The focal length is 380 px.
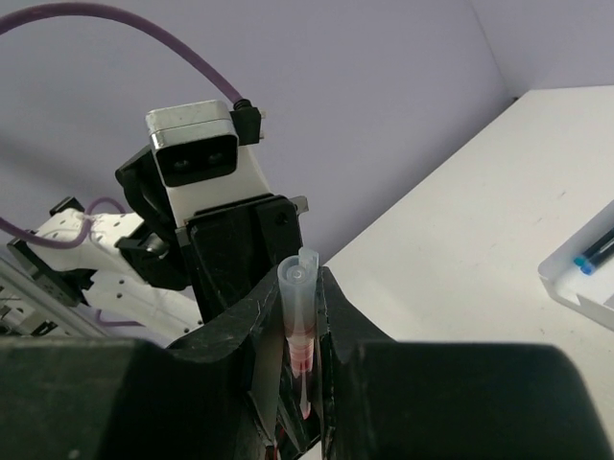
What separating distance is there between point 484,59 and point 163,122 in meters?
0.851

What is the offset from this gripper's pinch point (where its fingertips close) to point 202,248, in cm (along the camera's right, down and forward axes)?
(-5.3, -0.8, 4.8)

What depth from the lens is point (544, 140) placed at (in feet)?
2.049

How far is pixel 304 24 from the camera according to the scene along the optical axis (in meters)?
0.684

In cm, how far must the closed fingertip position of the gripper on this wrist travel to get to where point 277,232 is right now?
6.4

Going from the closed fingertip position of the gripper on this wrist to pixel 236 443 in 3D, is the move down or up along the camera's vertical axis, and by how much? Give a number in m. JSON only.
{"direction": "down", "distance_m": 0.021}

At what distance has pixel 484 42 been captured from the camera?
816 millimetres

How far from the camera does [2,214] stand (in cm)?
60.8

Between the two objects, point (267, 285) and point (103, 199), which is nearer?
point (267, 285)

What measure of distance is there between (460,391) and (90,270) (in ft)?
1.746

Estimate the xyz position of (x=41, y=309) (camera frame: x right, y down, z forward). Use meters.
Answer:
(-0.490, 0.147, 0.666)

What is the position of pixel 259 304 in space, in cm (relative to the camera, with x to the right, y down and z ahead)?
(-1.5, 2.1, 10.3)

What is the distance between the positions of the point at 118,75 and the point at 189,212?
52.2cm

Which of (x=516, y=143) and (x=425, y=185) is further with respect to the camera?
(x=425, y=185)

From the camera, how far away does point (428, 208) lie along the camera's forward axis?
684 millimetres

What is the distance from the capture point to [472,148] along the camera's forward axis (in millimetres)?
742

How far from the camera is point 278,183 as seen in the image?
0.755 metres

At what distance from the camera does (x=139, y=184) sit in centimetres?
26.1

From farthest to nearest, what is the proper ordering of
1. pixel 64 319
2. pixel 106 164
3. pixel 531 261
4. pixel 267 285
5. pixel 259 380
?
pixel 64 319
pixel 106 164
pixel 531 261
pixel 267 285
pixel 259 380

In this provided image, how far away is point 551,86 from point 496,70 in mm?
132

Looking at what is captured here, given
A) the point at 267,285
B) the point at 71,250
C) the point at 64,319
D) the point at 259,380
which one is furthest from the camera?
the point at 64,319

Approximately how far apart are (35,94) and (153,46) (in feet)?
0.634

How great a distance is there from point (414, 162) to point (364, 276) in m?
0.330

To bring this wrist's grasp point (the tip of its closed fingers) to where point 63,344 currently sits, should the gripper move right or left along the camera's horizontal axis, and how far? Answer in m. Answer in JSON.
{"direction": "left", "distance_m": 0.017}

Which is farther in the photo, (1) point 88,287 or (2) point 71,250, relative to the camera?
(1) point 88,287

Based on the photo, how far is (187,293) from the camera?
0.513 metres

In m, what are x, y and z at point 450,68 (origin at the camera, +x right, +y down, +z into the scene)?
(0.292, -0.343, 0.808)
